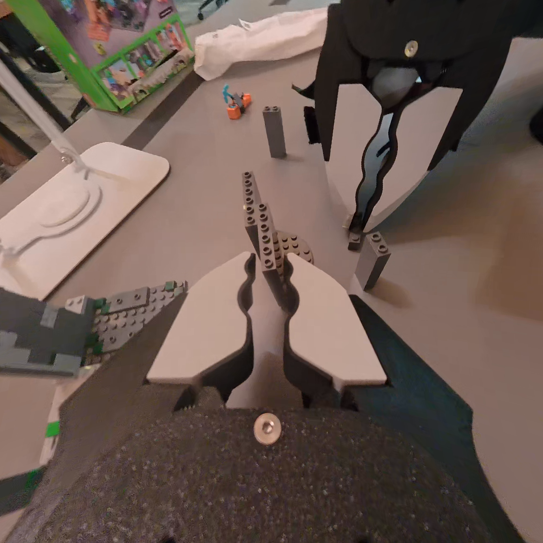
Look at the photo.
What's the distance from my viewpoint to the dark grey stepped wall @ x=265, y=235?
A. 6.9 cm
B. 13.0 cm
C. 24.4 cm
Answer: B
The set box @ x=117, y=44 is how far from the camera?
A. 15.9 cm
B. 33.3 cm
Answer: B
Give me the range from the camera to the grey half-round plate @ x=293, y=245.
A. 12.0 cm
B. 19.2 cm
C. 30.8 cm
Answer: B
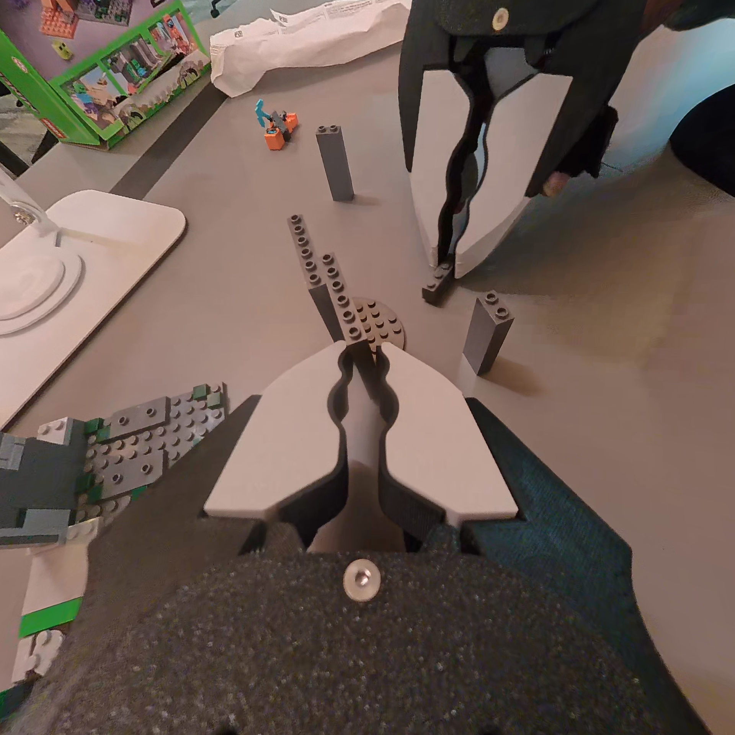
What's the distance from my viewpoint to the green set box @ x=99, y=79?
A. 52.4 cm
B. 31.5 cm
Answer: B
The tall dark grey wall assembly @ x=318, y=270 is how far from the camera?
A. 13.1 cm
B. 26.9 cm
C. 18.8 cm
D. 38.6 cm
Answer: A
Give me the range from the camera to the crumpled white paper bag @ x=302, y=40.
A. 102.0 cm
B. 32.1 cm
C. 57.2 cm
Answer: B
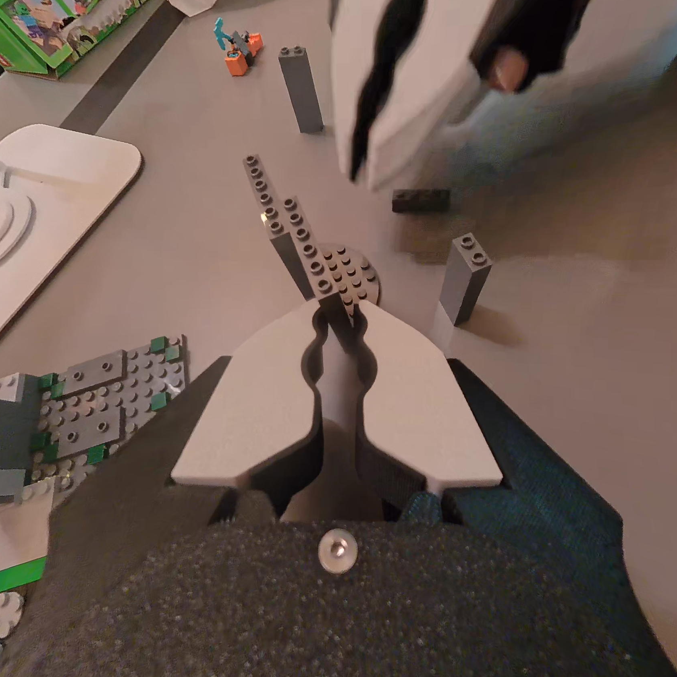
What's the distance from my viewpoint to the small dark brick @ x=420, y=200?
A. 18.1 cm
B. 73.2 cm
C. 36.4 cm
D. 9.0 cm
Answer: A
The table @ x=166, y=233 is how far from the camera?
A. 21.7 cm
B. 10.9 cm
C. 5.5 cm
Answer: A
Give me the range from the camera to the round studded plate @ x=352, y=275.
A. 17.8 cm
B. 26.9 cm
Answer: A
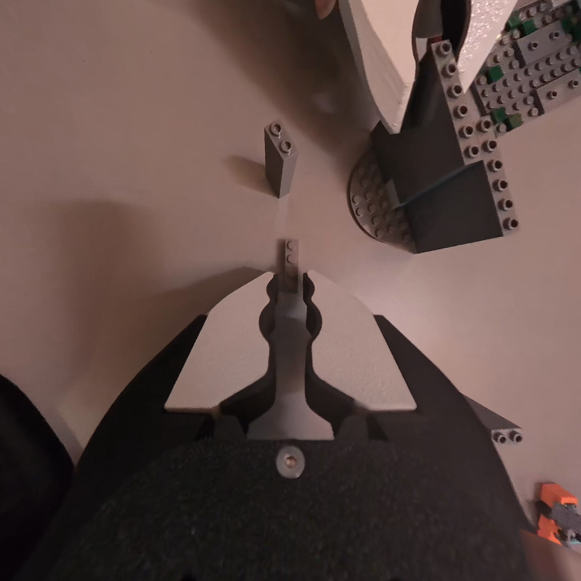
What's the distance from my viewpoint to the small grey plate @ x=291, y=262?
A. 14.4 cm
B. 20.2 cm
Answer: A
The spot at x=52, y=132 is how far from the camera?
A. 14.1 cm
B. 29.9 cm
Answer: A
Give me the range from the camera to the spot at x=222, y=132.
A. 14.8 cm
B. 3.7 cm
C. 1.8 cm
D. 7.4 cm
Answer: A
